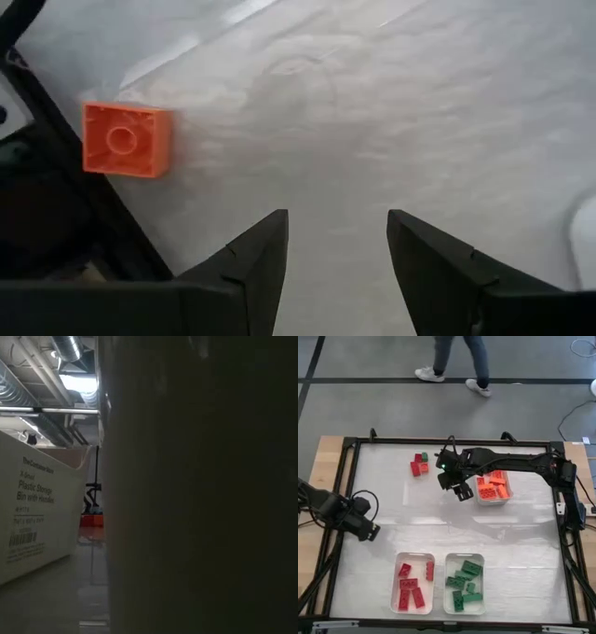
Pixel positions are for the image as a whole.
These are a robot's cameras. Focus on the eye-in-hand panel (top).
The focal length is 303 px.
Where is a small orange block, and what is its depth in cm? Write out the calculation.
Position in the image: (126, 140)
Opposite edges: (126, 175), (128, 103)
Span in the image = √((128 - 126)² + (175 - 103)²) = 72 px
Physical span ≈ 3.3 cm
Depth = focal length × physical span / span in the image = 303 × 3.3 / 72 = 13.9 cm
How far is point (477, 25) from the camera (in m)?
0.16
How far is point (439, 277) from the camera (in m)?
0.07
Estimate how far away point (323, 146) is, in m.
0.17
